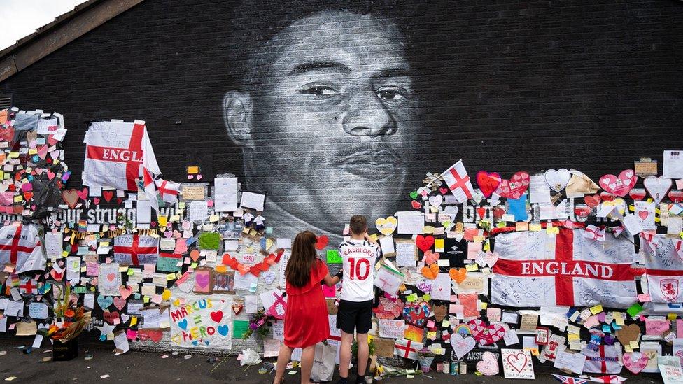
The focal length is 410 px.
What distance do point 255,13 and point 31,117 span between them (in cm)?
372

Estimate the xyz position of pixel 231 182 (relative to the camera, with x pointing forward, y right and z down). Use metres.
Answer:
(5.57, -1.50, -0.13)

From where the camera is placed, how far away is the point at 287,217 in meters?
5.48

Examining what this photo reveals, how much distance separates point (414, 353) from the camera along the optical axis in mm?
5094

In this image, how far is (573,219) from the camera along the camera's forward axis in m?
4.96

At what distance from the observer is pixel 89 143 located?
19.3 feet

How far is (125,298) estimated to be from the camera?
18.9 feet

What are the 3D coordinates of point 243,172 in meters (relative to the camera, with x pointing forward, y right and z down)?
(5.58, -1.34, -0.27)

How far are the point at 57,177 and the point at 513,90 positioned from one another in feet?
21.2

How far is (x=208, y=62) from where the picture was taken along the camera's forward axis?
5691mm

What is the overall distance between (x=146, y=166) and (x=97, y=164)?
30.8 inches

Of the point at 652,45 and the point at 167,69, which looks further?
the point at 167,69

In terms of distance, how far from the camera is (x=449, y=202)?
16.9 ft

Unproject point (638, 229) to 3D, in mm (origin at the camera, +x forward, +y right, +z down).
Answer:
(4832, 3512, 447)

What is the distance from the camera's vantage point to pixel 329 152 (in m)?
5.43

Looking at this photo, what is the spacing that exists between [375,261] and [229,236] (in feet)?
7.06

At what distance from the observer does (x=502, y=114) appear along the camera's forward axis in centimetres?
511

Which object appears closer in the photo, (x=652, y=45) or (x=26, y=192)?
(x=652, y=45)

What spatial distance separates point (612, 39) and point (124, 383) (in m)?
7.14

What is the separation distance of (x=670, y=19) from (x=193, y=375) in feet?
23.6

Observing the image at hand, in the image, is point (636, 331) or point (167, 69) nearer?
point (636, 331)
